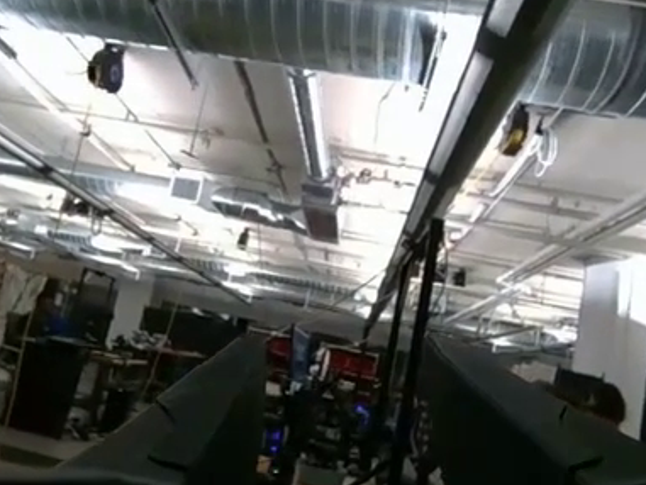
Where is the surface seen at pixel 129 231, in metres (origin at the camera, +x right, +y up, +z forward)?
(-2.062, 0.117, 5.766)

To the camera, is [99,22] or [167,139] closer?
[99,22]

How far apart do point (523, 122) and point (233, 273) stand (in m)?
3.472

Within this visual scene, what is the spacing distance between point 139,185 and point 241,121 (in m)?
1.795

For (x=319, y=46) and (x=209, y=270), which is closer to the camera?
(x=319, y=46)

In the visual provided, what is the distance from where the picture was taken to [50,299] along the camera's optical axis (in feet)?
17.571

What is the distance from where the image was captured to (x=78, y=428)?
525.4 cm

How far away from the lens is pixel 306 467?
2.096 m

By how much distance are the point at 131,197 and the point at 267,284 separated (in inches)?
67.28

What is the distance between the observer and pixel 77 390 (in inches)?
207.37

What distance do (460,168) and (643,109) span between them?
2.798ft

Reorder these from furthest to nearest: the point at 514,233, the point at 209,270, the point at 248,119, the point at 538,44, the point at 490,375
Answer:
1. the point at 209,270
2. the point at 514,233
3. the point at 248,119
4. the point at 538,44
5. the point at 490,375

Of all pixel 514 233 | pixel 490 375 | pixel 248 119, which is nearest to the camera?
pixel 490 375

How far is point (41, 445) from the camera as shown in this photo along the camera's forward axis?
189.21 inches

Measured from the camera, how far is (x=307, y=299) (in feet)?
19.181

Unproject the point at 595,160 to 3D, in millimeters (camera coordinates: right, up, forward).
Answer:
(1914, 575, 3949)

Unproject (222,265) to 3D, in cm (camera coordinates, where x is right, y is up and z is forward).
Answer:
(-110.2, -25.3, 597.7)

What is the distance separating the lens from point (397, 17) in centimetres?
241.7

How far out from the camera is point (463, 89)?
2.095m

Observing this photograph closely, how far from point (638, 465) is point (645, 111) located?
2973mm

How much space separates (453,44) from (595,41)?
1.942 feet

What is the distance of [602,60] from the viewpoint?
2.425m

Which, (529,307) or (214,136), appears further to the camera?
(529,307)
